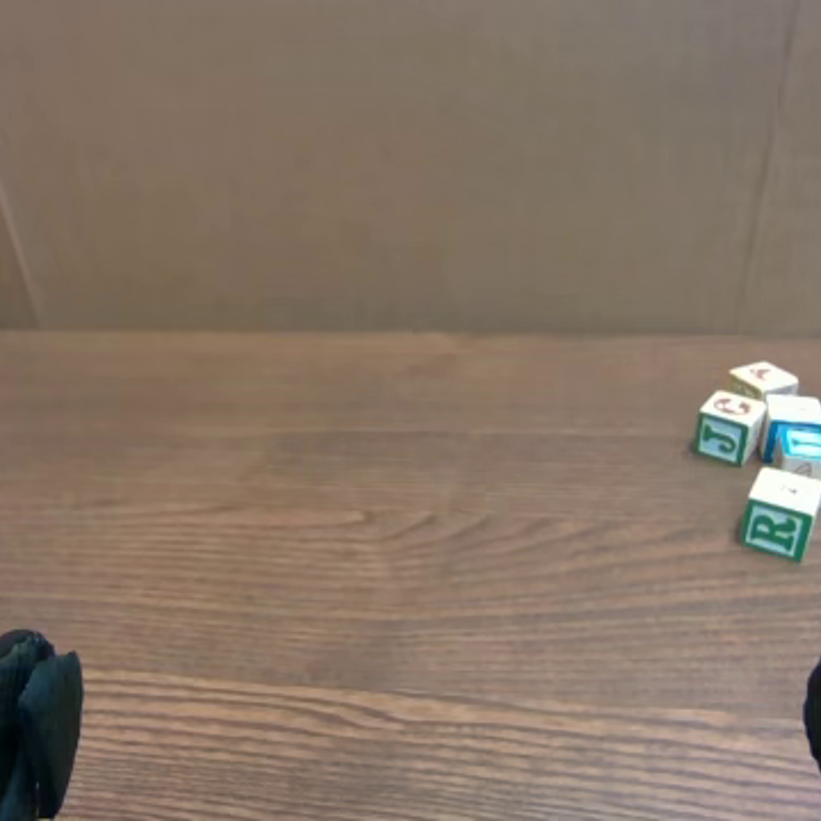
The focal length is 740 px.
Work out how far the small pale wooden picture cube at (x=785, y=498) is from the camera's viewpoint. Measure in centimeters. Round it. Around 35cm
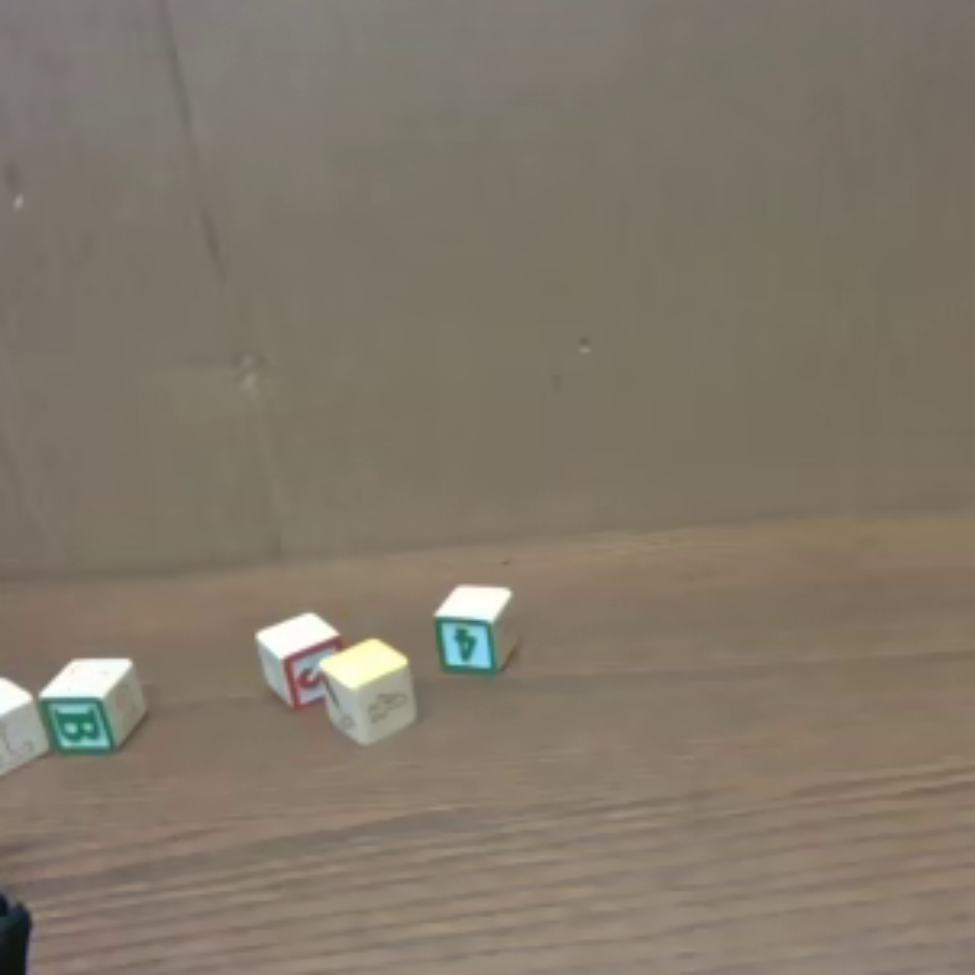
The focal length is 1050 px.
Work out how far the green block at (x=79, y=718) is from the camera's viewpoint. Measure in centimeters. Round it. Around 46cm
